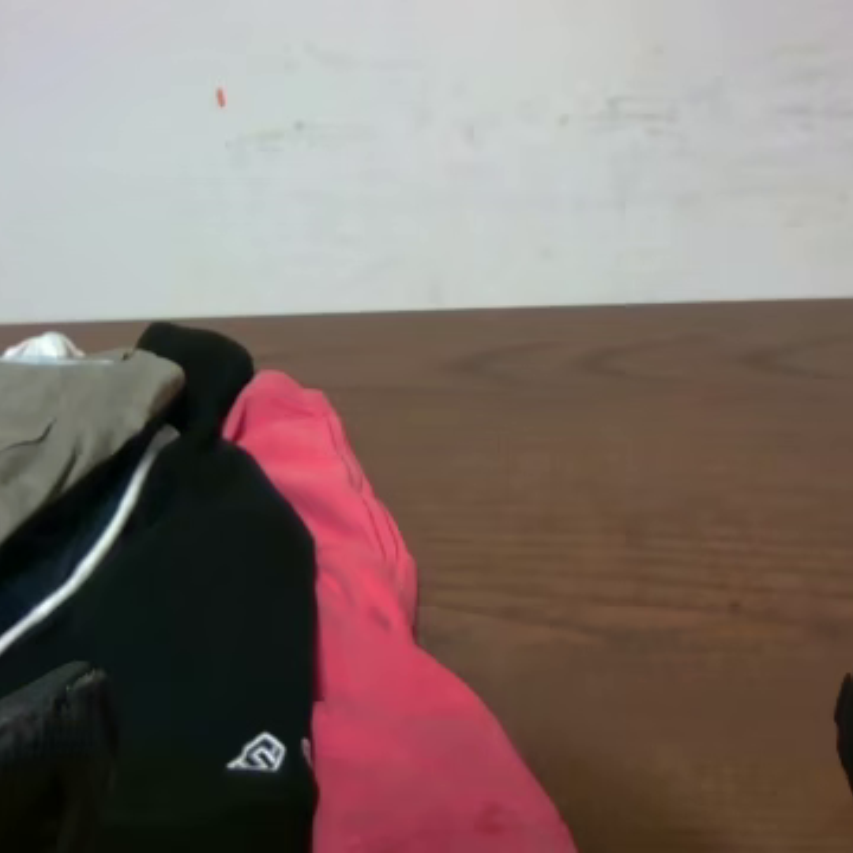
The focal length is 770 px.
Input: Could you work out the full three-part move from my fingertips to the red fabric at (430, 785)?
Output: 0.6 inches to the left / 5.5 inches down / 3.9 inches forward
